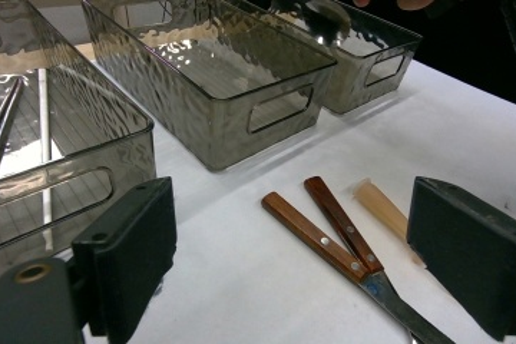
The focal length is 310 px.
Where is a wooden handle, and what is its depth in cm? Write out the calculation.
Pixel: (275, 204)
Endpoints: (264, 196), (363, 279)
Size in the image = sqrt((363 - 264)^2 + (279 - 196)^2) = 129 px
True size ≈ 9.7 cm
Depth = focal length * true size / size in the image = 310 * 9.7 / 129 = 23.3 cm
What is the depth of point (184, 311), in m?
0.192
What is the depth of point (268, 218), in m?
0.254
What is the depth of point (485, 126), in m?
0.420
